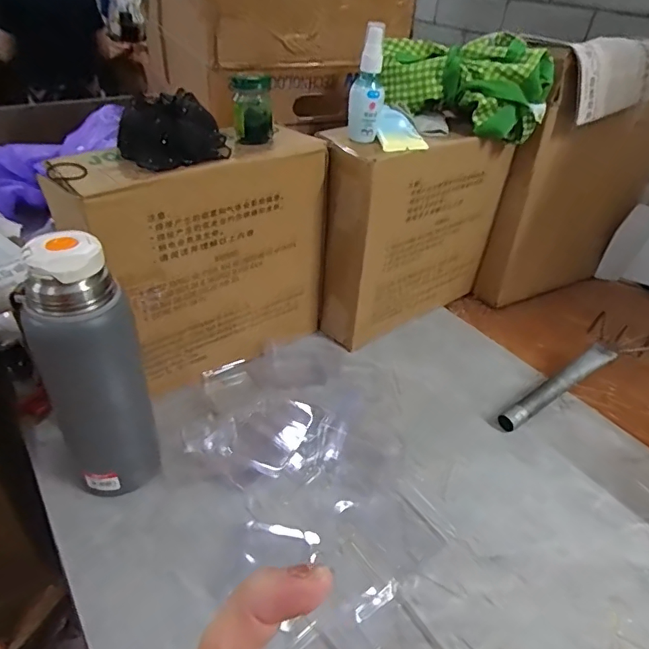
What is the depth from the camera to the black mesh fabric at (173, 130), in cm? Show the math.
Edge pixels: (117, 137), (226, 138)
Physical size parallel to the image plane ≈ 11.0 cm
Size in the image = √((226 - 117)² + (138 - 137)²) = 109 px
Focal length ≈ 500 px
Distance = focal length × physical size / size in the image = 500 × 11.0 / 109 = 50.5 cm
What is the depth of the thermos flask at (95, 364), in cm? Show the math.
Edge pixels: (40, 235), (140, 488)
Physical size parallel to the image plane ≈ 24.1 cm
Size in the image = √((140 - 40)² + (488 - 235)²) = 272 px
Distance = focal length × physical size / size in the image = 500 × 24.1 / 272 = 44.3 cm
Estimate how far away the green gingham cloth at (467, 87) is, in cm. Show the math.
Edge pixels: (382, 61), (550, 93)
Physical size parallel to the image plane ≈ 21.7 cm
Size in the image = √((550 - 382)² + (93 - 61)²) = 171 px
Distance = focal length × physical size / size in the image = 500 × 21.7 / 171 = 63.5 cm
